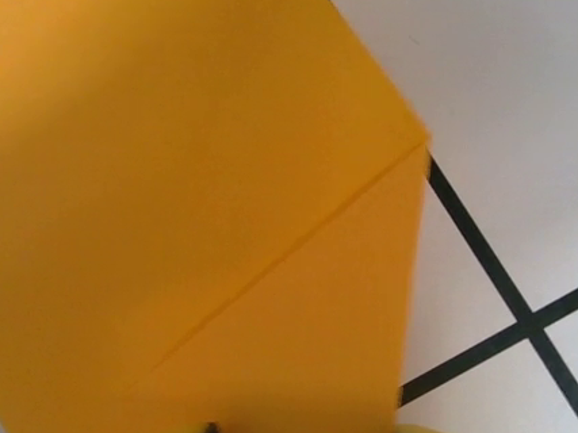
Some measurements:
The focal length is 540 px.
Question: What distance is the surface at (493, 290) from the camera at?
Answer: 0.117 metres from the camera.

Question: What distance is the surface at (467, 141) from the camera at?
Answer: 0.124 metres from the camera.

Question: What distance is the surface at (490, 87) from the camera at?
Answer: 0.126 metres from the camera.

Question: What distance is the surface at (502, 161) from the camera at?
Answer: 0.122 metres from the camera.

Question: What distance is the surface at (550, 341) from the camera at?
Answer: 0.113 metres from the camera.

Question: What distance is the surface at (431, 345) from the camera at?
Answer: 0.118 metres from the camera.

